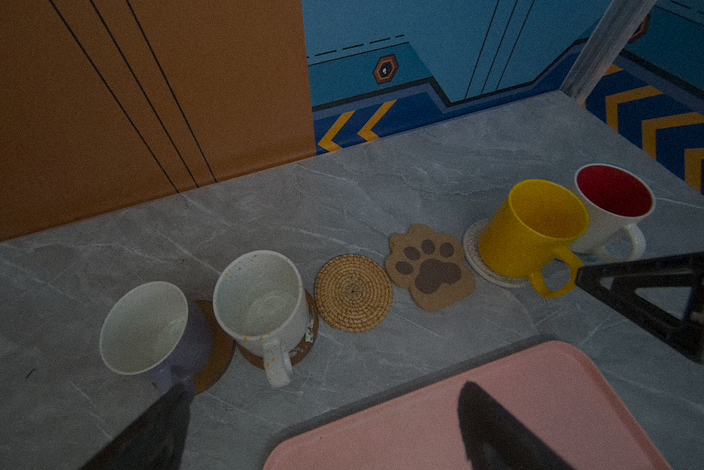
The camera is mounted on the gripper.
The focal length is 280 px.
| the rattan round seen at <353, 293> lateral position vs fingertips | Right by 43 mm |
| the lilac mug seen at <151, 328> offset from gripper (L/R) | Left by 204 mm |
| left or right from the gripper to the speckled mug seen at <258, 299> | Left |
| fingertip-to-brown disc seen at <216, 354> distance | 292 mm |
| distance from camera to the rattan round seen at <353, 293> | 381 mm |
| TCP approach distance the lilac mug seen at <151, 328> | 197 mm |
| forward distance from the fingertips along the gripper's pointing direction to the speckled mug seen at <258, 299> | 235 mm |
